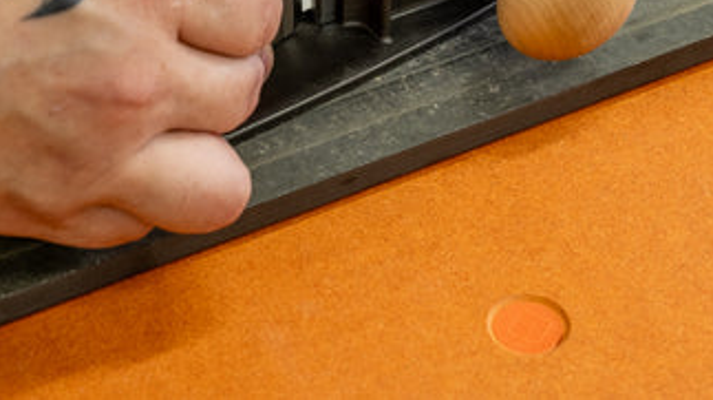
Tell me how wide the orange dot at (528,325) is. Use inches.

1.0 inches

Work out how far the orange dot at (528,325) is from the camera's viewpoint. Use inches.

21.9 inches

